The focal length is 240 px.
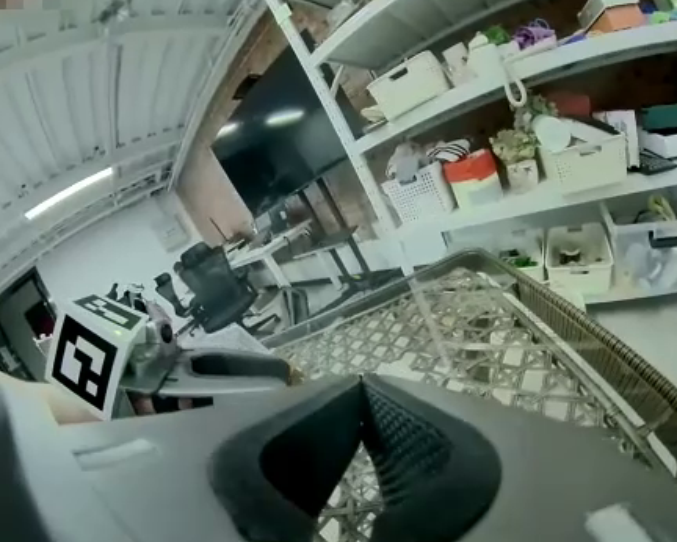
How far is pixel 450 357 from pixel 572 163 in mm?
674

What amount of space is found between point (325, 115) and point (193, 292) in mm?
2104

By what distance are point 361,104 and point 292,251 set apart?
48.98 inches

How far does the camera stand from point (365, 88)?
1.266 m

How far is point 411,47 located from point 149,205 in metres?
4.766

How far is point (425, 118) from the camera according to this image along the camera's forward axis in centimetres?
67.8

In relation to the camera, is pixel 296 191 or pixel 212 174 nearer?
pixel 296 191

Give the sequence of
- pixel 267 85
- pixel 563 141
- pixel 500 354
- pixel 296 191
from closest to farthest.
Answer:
pixel 500 354
pixel 563 141
pixel 267 85
pixel 296 191

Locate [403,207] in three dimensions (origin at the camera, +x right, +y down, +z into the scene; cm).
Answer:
(27.2, -26.8, 94.9)

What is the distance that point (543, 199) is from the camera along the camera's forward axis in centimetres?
58.1

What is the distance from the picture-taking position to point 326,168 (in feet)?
4.181

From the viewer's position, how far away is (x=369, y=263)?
2.119 m

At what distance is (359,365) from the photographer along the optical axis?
0.379 m

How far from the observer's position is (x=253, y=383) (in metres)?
0.177

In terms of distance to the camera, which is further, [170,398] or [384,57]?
[384,57]

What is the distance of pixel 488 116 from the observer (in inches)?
37.85

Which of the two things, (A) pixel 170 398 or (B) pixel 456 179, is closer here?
(A) pixel 170 398

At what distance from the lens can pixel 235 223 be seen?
3229 millimetres

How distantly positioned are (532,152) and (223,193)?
335.4 cm

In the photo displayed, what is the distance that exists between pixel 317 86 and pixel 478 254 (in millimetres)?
903

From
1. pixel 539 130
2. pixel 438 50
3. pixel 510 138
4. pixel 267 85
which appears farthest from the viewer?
pixel 267 85

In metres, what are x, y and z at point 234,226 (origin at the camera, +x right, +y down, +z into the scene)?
(-1.527, -0.638, 3.308)

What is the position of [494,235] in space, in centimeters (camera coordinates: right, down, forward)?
(83.2, -18.5, 109.9)
